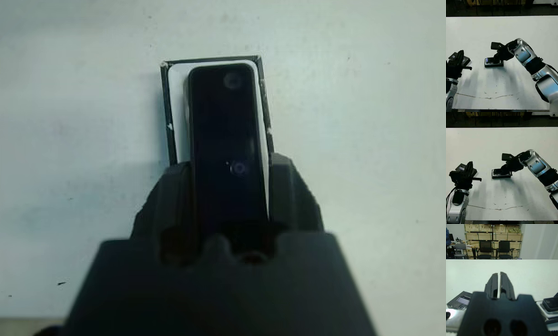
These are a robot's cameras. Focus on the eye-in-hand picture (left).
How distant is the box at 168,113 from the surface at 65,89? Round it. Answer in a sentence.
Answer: Measured point to point, the surface at 65,89 and the box at 168,113 are 0.06 m apart.
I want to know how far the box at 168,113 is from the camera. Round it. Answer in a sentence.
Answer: The scene depth at the box at 168,113 is 0.13 m.
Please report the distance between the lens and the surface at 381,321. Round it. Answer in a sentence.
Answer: In camera coordinates, the surface at 381,321 has a depth of 0.15 m.
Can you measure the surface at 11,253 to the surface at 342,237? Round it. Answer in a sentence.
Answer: A straight line from the surface at 11,253 to the surface at 342,237 would be 0.17 m long.
